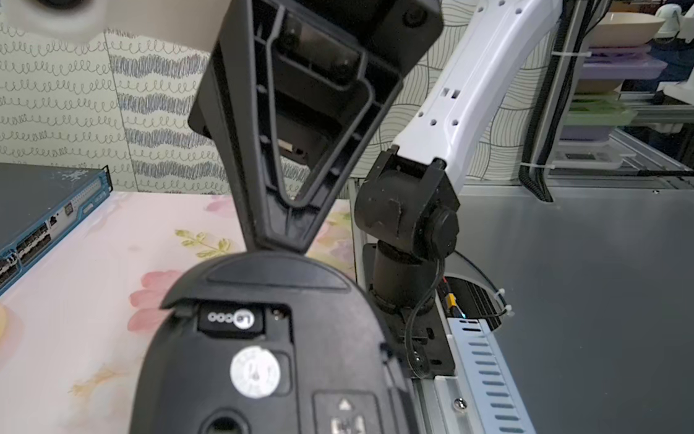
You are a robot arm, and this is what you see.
In the real scene, the spot at [118, 394] and the spot at [216, 83] are separated by 30.8 cm, point to point.
The spot at [257, 178] lies at roughly 11.6 cm from the camera.
The distance between the lens and the spot at [118, 394] is 32.9 cm.
